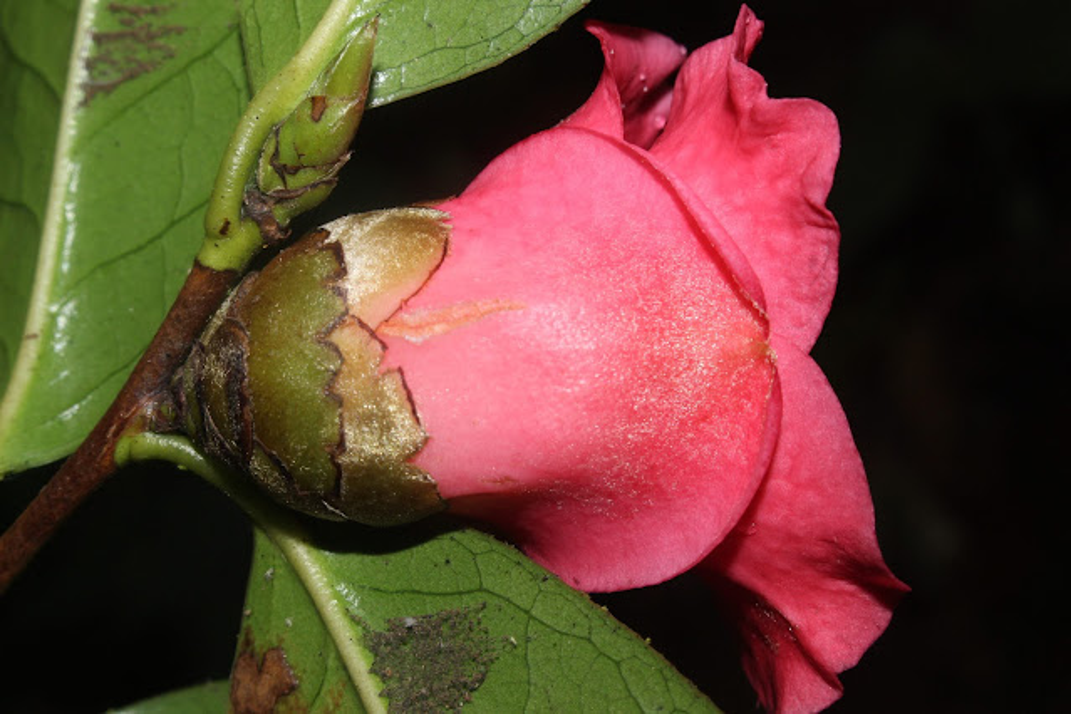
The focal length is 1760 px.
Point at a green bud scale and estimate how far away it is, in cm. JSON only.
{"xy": [319, 372], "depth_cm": 9.5}
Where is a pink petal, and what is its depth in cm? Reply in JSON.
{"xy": [587, 366], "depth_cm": 9.5}
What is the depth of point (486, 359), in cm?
9.5
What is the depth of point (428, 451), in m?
0.096
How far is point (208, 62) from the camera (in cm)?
11.6
